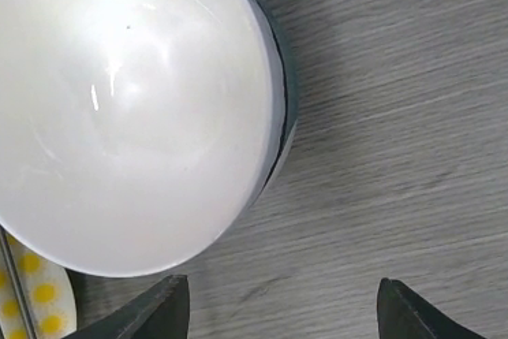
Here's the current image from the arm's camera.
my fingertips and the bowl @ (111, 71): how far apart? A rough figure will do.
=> 129mm
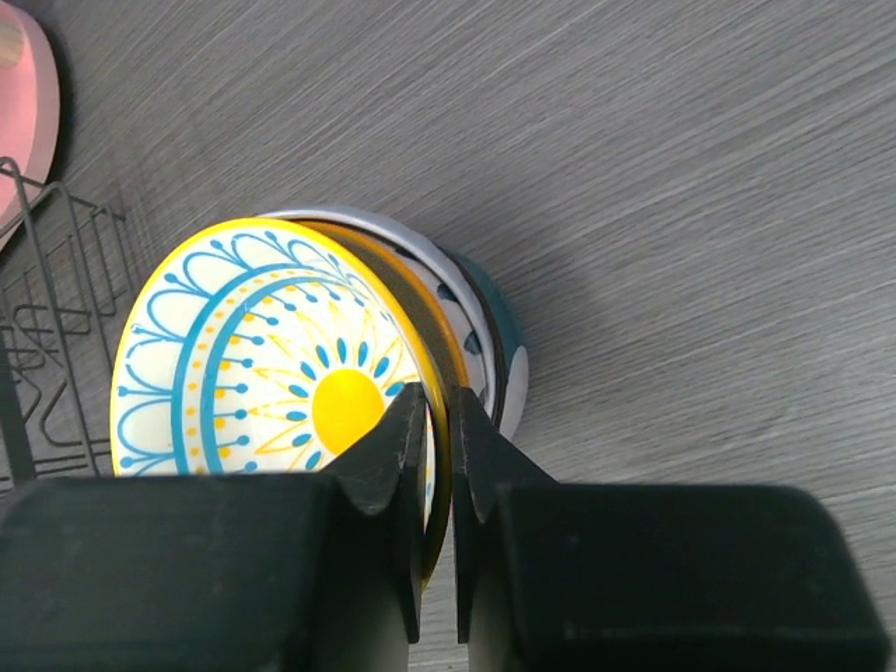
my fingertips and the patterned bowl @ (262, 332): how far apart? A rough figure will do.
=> 77mm
